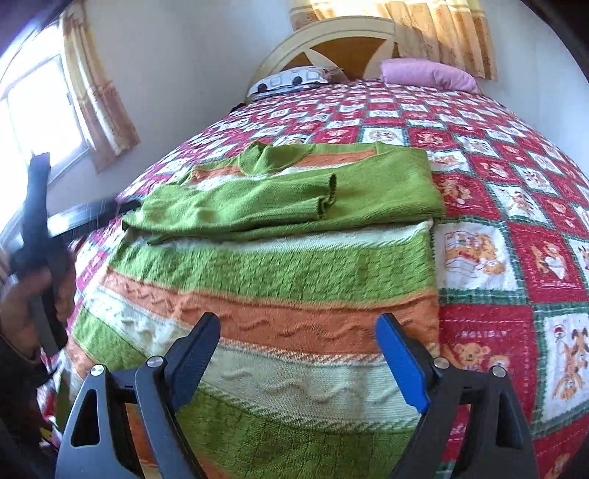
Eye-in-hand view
In this photo, of the point at 346,280 and the point at 282,120, the more distant one is the point at 282,120.
The camera is separated from the point at 222,84 by 1585 mm.
The vector from the point at 226,73 to the point at 348,221 has a length of 2196 mm.
From the point at 346,280 to the point at 282,120 it is 607 mm.
Relative to the camera, the point at 367,229 sits at a depth of 173 mm.
The distance between the lens and the point at 256,340 is 136 mm.
